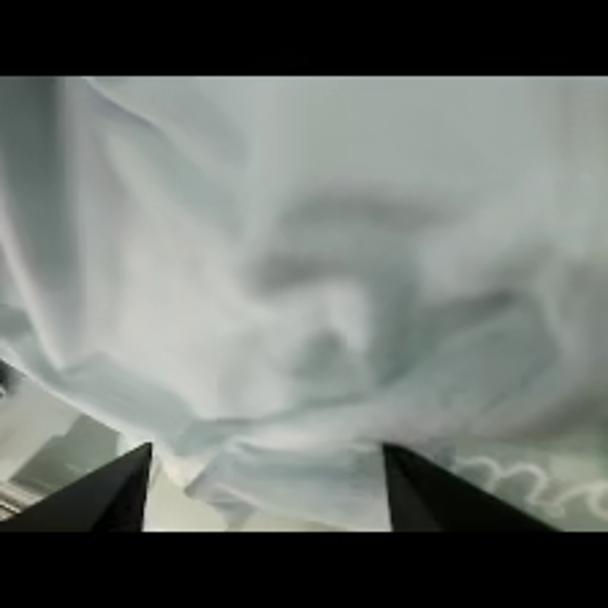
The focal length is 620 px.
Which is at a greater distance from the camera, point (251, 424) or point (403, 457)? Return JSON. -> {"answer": "point (251, 424)"}
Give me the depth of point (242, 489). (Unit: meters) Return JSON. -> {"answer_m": 0.266}
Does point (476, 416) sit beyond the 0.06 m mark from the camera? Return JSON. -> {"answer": true}
